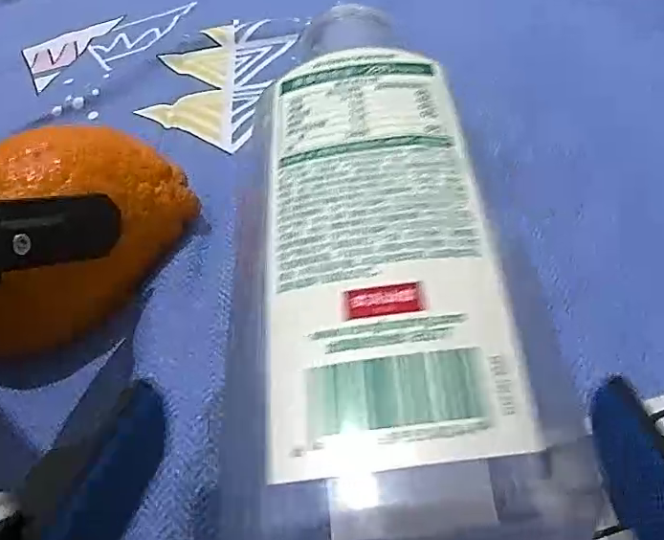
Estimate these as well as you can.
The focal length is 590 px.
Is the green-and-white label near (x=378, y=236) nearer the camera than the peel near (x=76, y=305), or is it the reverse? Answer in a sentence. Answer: The nearer to the camera, of the green-and-white label near (x=378, y=236) and the peel near (x=76, y=305), is the green-and-white label.
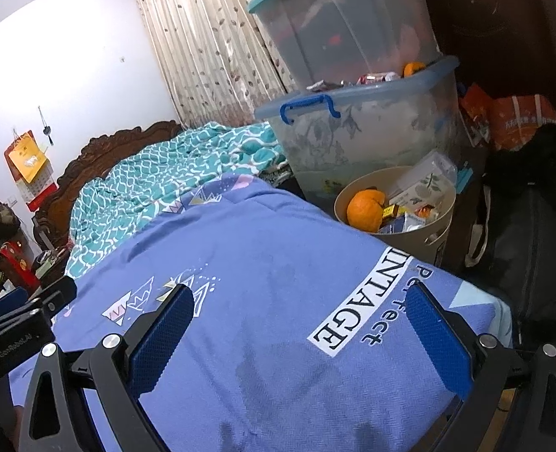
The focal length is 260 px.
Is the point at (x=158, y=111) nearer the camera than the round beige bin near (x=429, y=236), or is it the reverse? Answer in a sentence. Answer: The nearer to the camera, of the point at (x=158, y=111) and the round beige bin near (x=429, y=236), is the round beige bin near (x=429, y=236).
